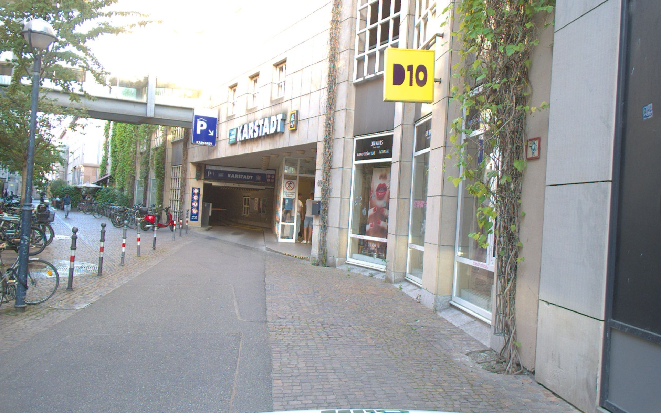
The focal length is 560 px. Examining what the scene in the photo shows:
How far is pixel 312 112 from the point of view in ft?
53.1

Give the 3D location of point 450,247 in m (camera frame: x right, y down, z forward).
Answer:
(1.81, 0.66, 8.78)

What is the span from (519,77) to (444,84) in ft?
10.9

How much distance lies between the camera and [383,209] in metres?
13.5

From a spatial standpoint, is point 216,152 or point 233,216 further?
point 233,216

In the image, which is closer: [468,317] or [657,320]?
[657,320]

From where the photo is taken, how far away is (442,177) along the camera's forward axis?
882 cm

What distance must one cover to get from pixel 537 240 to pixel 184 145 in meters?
25.1

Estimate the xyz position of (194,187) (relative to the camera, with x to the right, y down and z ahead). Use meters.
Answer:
(-7.14, -0.76, 28.00)

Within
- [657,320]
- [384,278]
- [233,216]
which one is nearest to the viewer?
[657,320]

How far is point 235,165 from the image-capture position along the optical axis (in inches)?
1070

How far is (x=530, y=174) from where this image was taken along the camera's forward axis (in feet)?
18.8

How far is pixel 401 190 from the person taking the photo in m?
11.7

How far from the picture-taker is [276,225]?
85.7 ft

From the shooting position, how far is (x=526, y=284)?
571 centimetres

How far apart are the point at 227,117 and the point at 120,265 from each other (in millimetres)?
10959

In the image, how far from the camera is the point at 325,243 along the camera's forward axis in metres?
14.9

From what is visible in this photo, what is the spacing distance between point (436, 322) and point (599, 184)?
152 inches

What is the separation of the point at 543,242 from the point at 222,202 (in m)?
35.5

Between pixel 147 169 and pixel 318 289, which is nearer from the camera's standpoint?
pixel 318 289

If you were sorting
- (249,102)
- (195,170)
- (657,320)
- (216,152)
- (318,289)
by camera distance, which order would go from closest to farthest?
(657,320) < (318,289) < (249,102) < (216,152) < (195,170)

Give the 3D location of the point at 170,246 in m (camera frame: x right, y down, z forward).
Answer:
(-5.65, 1.40, 18.95)

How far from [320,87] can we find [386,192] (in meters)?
4.06
